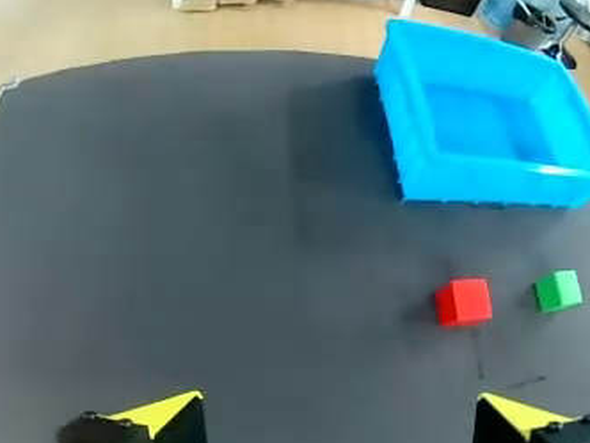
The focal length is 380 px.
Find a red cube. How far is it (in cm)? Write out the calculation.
Position in the image: (461, 299)
Edge pixels: (460, 280), (466, 324)
Size in pixels = sqrt((466 - 460)^2 + (324 - 280)^2) = 44 px
Real size ≈ 3.2 cm
Depth = focal length * real size / size in pixels = 380 * 3.2 / 44 = 27.6 cm
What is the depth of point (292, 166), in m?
0.304
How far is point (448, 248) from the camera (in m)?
0.304
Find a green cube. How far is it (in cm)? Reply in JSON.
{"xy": [557, 290], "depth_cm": 28.1}
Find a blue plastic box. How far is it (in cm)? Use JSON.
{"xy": [493, 125], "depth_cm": 36.1}
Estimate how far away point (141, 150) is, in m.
0.283
